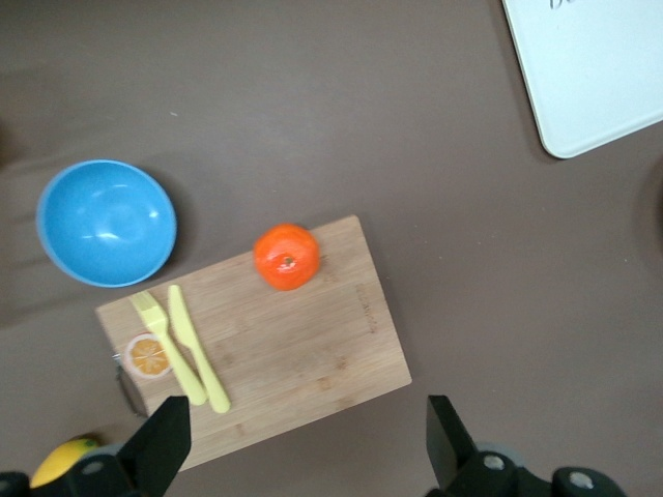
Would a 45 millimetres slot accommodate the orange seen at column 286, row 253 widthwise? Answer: Nope
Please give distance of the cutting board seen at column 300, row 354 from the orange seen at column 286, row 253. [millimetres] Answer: 151 millimetres
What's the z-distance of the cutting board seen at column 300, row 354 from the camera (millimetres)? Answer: 507 millimetres
